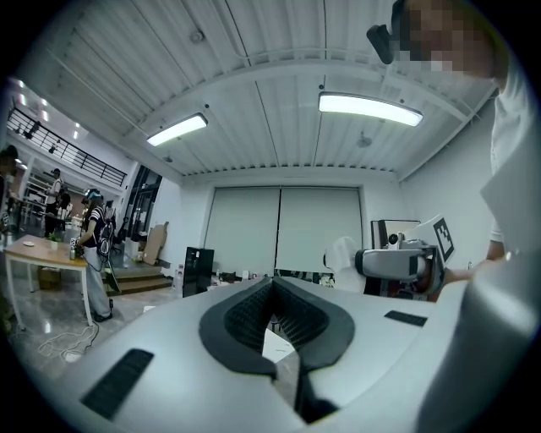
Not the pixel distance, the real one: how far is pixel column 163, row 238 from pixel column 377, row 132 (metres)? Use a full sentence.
A straight line from pixel column 163, row 238 to pixel column 377, row 132 would be 5.41 m long.

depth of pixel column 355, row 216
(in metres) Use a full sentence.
Along the camera's viewing axis, pixel column 355, row 216 is 2.54 m out.

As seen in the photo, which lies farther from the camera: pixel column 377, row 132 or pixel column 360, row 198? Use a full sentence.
Between pixel column 360, row 198 and pixel column 377, row 132, the one that lies farther from the camera is pixel column 360, row 198.

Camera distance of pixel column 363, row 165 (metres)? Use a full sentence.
From the lens, pixel column 363, row 165 is about 2.32 m away.

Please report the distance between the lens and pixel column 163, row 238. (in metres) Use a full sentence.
Pixel column 163, row 238 lies at roughly 3.04 m from the camera.

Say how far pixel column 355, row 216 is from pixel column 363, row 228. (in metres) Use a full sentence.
The direct distance between pixel column 355, row 216 and pixel column 363, row 228 works out to 0.34 m.

